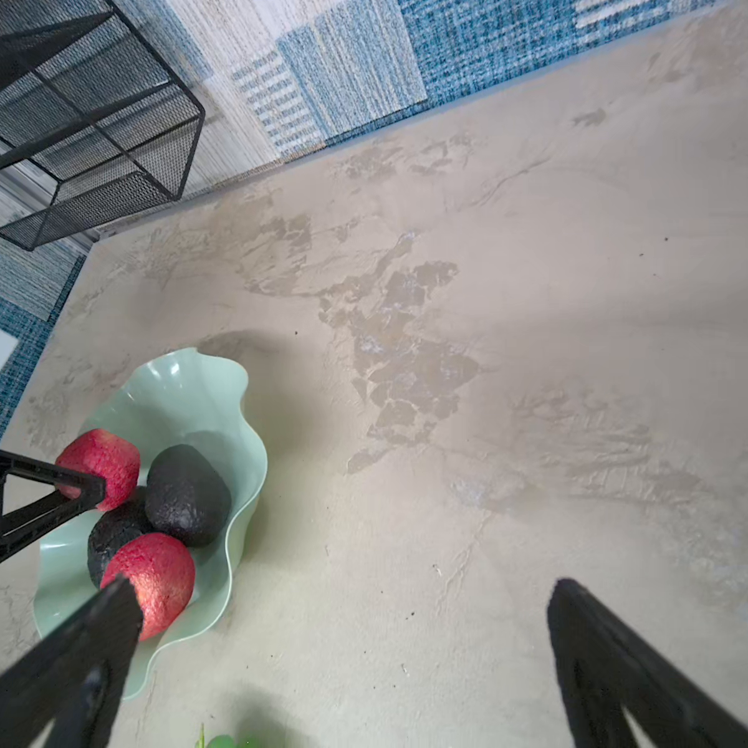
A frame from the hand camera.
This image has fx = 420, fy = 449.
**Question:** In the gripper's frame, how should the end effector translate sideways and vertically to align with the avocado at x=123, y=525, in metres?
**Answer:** In the end effector's frame, pointing the fingers straight at the avocado at x=123, y=525 calls for a shift of 0.161 metres left and 0.152 metres down.

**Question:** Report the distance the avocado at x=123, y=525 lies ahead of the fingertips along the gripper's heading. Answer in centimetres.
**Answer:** It's 17.1 centimetres.

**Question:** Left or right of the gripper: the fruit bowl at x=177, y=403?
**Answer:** My answer: left.

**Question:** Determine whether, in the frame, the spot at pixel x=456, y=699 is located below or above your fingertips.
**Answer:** In the frame, the spot at pixel x=456, y=699 is below the fingertips.

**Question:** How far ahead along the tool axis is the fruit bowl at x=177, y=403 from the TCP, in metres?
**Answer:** The fruit bowl at x=177, y=403 is 0.266 metres ahead.

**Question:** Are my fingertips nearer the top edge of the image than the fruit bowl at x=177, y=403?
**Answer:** No.

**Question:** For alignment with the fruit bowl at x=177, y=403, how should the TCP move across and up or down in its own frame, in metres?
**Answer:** It's 0.145 metres left and 0.109 metres down in the gripper's frame.

